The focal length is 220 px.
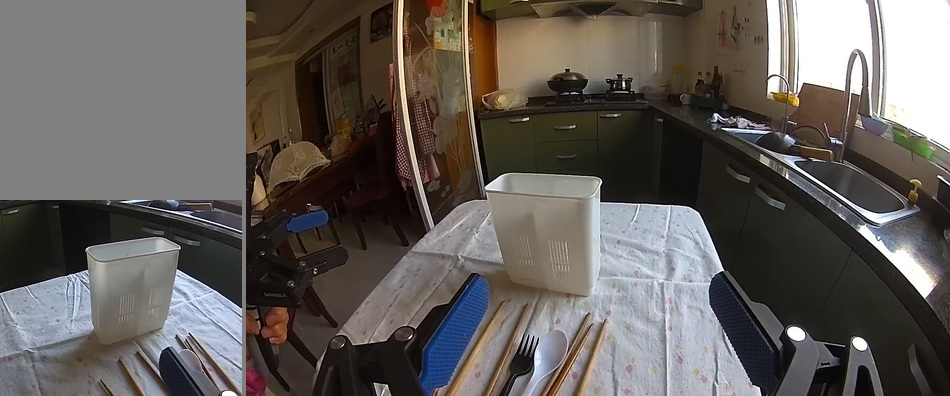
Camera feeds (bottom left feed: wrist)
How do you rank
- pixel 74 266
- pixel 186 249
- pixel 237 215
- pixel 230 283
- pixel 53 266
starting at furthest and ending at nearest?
pixel 53 266 → pixel 74 266 → pixel 237 215 → pixel 186 249 → pixel 230 283

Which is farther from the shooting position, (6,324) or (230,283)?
(230,283)

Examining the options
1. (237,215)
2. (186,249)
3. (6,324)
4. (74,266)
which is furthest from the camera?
(74,266)

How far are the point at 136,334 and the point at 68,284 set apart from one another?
0.801 ft

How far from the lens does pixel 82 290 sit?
536 mm

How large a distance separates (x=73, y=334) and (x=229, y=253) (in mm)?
639

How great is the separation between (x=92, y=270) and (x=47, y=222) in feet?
5.737

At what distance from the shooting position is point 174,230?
2.940 feet

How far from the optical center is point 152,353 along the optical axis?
0.365 m

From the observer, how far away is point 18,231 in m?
1.702

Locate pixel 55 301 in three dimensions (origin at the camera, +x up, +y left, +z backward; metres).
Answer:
(-0.008, 0.148, -0.490)

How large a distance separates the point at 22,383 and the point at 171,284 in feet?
0.936

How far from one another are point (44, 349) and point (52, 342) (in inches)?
0.98

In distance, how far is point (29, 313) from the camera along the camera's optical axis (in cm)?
44.6

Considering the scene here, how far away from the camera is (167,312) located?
404 millimetres

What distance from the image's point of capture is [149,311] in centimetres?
37.9

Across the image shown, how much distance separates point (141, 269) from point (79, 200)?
1258mm

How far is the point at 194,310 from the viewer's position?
0.472m

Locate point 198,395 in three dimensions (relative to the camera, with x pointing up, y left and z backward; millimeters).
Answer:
(-37, -32, -78)

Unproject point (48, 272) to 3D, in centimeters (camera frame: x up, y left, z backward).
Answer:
(24.6, 70.6, -209.6)

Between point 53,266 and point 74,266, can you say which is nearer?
point 74,266

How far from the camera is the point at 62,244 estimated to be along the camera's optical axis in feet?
5.818
